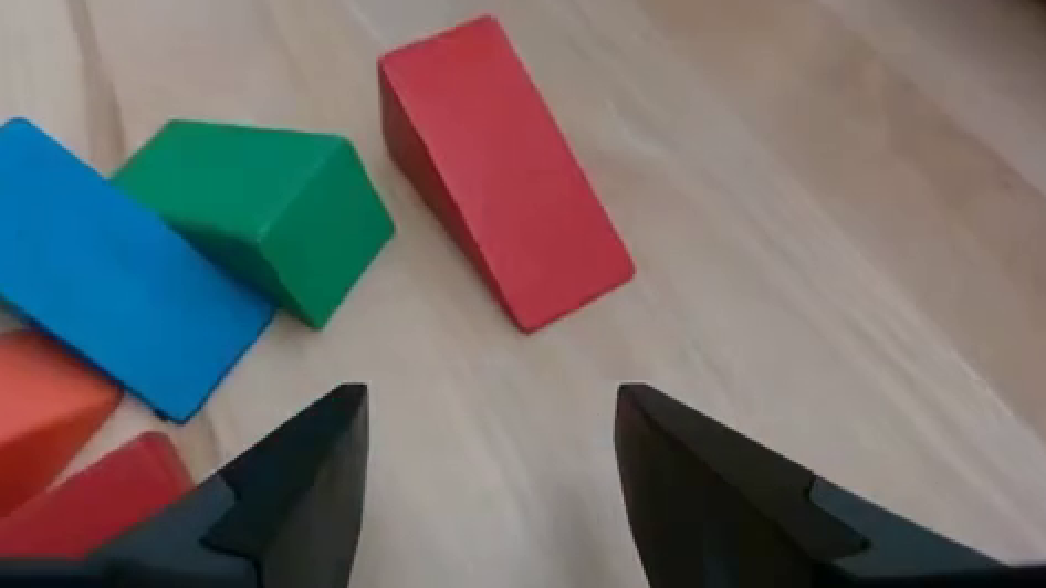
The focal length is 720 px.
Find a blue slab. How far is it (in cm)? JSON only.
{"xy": [29, 224], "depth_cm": 13.4}
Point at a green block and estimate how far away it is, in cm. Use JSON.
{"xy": [259, 191], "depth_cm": 13.8}
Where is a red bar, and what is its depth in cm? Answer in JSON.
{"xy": [476, 142], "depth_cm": 14.9}
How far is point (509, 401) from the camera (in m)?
0.136
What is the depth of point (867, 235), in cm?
15.5
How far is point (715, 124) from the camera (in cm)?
17.3
